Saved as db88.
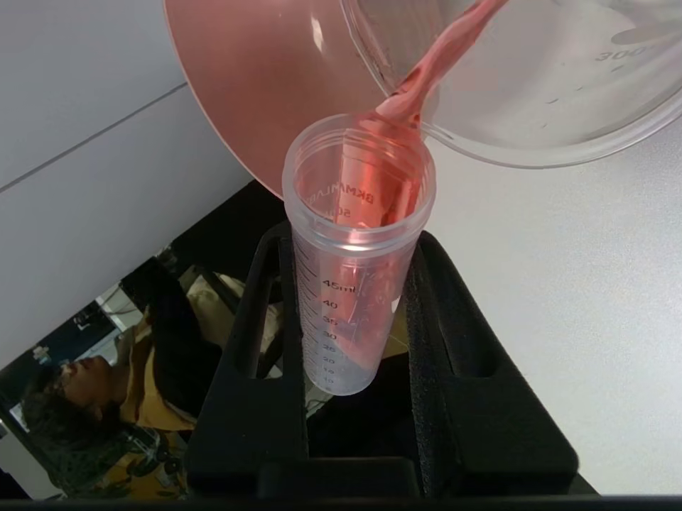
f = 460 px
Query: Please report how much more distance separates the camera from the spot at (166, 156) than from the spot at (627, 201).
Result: Around 26.1 cm deeper.
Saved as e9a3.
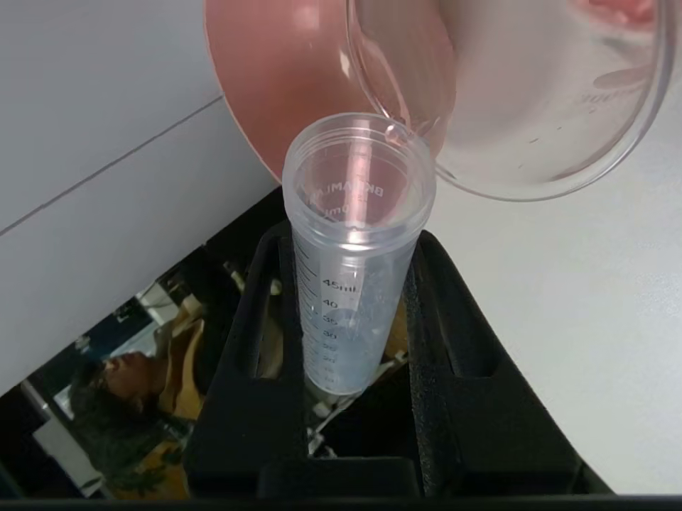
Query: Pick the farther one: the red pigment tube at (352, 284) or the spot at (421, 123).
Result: The spot at (421, 123).
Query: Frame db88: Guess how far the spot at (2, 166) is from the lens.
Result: Roughly 30.3 cm from the viewpoint.
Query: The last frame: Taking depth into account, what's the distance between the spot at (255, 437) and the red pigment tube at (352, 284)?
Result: 4.9 cm
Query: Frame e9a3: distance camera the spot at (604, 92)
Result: Close to 19.8 cm.
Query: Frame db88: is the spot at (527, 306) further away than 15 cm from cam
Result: yes
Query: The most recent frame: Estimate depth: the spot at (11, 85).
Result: About 25.0 cm from the camera.
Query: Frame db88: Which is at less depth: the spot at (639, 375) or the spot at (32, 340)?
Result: the spot at (639, 375)
